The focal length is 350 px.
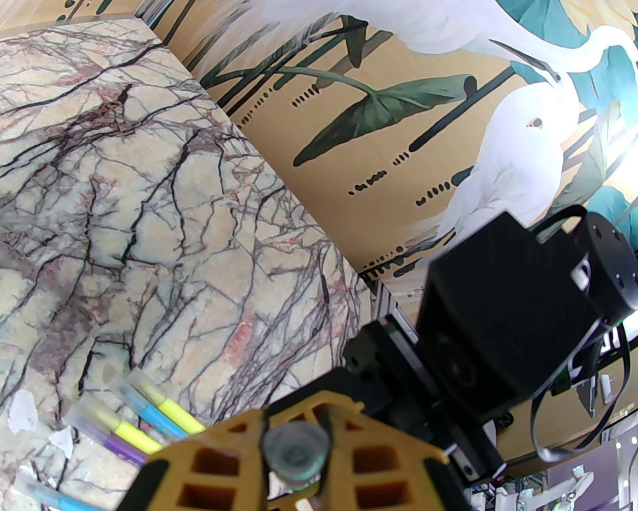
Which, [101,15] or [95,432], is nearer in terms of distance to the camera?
[95,432]

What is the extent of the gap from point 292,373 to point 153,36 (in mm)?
582

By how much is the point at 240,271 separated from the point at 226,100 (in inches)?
14.04

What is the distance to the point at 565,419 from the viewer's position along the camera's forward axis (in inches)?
82.62

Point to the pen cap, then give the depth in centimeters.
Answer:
(296, 453), 6.6 centimeters

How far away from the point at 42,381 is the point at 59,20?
50.5 cm

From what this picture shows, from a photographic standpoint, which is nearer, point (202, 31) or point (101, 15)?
point (101, 15)

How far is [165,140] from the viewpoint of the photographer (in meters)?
0.397

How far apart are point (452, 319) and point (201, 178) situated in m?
0.409

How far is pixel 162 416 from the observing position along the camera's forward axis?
24.0 cm

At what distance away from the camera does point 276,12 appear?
0.483 metres

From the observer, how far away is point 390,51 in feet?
1.606

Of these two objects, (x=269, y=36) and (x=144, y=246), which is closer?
(x=144, y=246)

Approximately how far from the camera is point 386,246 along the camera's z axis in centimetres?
68.4

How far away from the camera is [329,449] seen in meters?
0.068

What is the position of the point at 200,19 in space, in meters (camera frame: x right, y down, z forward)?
(-0.209, -0.432, 0.502)

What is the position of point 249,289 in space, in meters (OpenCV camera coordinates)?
(-0.082, 0.039, 0.408)

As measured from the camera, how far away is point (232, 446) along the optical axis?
6.8cm
